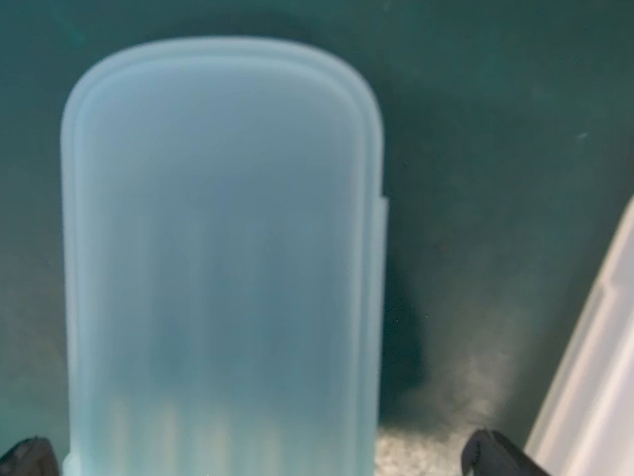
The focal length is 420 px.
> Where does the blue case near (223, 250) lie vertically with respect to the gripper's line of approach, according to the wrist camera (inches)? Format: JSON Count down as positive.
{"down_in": -1.0}
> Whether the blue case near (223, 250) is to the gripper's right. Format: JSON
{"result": false}
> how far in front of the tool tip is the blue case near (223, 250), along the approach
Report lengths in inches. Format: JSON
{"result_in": 1.1}
